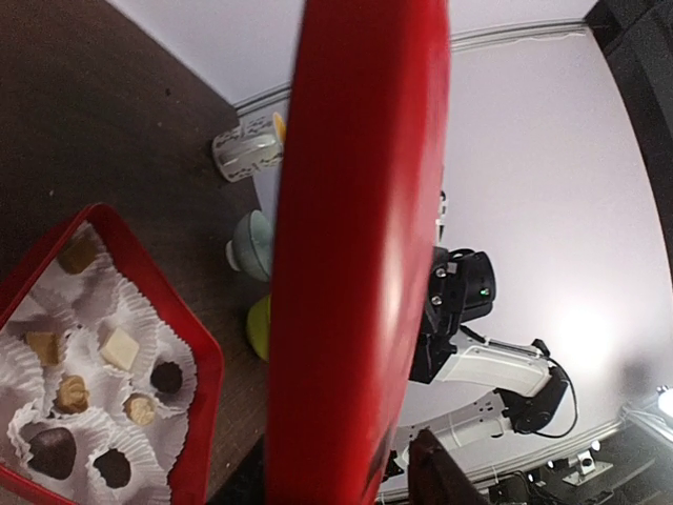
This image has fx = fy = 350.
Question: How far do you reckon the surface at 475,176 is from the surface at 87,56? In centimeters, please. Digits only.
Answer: 73.0

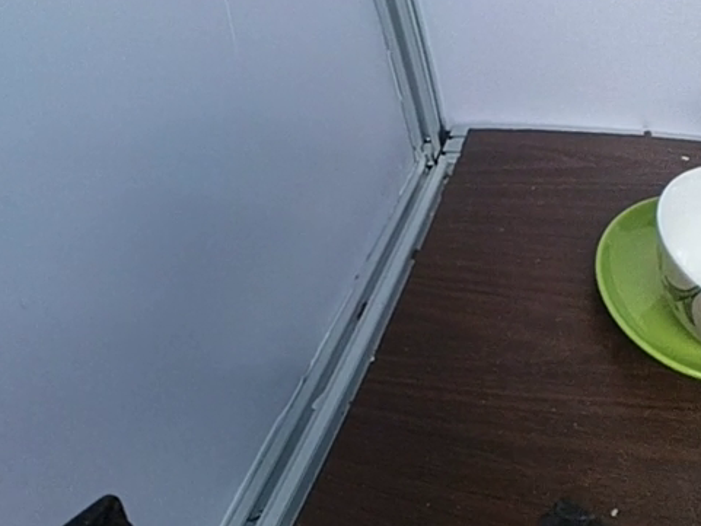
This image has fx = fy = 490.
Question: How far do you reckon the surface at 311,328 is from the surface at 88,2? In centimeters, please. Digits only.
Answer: 23.6

